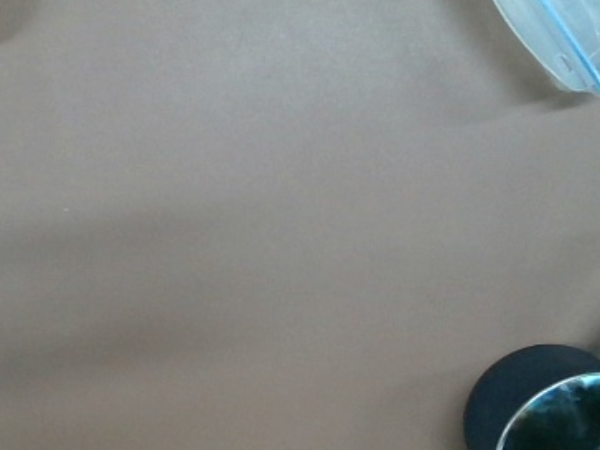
Input: If I'm looking through this camera, how far away is point (256, 427)?
A. 269.6 cm
B. 129.4 cm
C. 561.5 cm
D. 62.1 cm
Output: D
Input: Using depth, how far is the black pot at (571, 442) from point (101, 236)?
A. 231.6 cm
B. 80.3 cm
C. 47.3 cm
D. 136.4 cm
Output: C
Input: Tell me the distance from the camera to the black pot at (571, 442).
A. 33.9 cm
B. 60.1 cm
Output: B
Input: What's the z-distance of point (132, 299) from the camera?
A. 58.4 cm
B. 25.7 cm
C. 38.8 cm
D. 88.1 cm
Output: A
